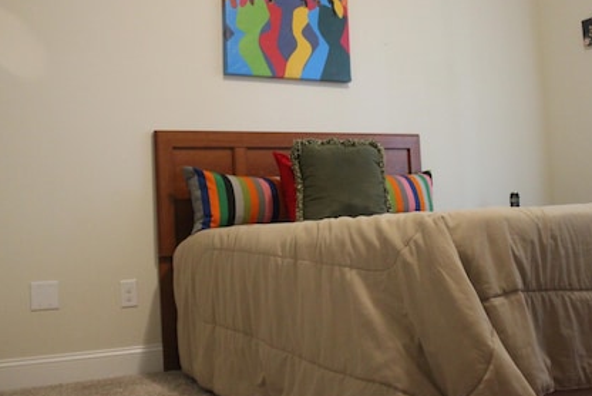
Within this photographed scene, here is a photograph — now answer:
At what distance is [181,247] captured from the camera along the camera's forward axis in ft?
8.01

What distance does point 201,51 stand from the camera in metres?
2.70

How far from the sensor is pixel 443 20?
10.8 ft

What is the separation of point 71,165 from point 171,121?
45cm

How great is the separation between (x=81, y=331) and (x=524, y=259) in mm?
1782

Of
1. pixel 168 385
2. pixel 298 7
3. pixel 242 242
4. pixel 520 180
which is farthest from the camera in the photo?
pixel 520 180

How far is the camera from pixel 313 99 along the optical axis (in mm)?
2928

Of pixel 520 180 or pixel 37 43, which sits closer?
pixel 37 43

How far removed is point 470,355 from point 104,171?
180 cm

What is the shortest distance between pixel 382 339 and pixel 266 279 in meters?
0.52

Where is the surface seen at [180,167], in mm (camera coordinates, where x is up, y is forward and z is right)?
(129, 2584, -487)

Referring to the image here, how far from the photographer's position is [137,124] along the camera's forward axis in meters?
2.56

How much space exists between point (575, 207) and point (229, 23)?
1.78 metres

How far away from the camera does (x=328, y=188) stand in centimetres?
240

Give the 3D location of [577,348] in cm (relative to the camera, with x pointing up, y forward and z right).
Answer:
(-32, 135, 61)

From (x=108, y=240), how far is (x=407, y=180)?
4.27ft

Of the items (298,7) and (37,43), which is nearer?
(37,43)

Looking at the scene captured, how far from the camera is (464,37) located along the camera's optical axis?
3366 millimetres

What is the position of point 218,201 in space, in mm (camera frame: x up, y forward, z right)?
(-13, 2413, -304)

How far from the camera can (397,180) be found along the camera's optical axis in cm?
271

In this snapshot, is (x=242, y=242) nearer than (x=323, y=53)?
Yes

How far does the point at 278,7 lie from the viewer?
2816 mm

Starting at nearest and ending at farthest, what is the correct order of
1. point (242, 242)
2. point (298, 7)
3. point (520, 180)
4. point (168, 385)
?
point (242, 242)
point (168, 385)
point (298, 7)
point (520, 180)
